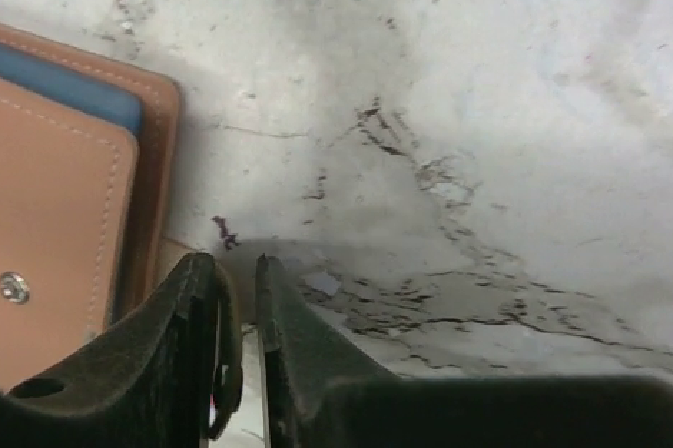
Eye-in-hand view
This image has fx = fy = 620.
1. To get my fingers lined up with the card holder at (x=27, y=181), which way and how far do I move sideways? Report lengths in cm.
For the fingers to line up with the card holder, the hand should shift 4.6cm left.
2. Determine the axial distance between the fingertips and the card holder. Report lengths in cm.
Projected onto the approach axis, the distance from the fingertips to the card holder comes to 1.0cm.
